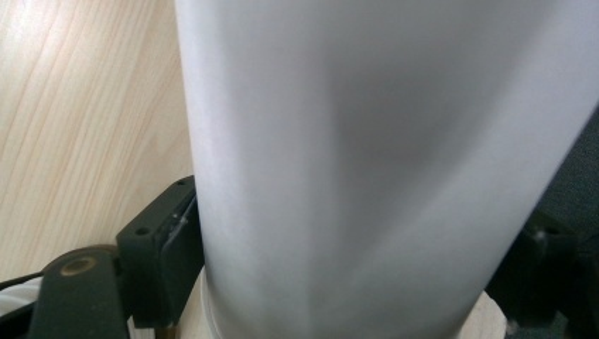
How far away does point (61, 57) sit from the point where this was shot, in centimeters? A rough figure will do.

Around 23 cm.

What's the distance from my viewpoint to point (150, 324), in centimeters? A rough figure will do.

That's 7 cm.

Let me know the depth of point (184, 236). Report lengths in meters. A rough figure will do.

Maybe 0.07 m.

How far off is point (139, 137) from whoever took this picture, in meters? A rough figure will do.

It's about 0.22 m away.

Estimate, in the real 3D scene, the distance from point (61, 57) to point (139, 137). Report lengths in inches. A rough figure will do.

They're about 4 in apart.

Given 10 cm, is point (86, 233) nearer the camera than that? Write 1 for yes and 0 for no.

0

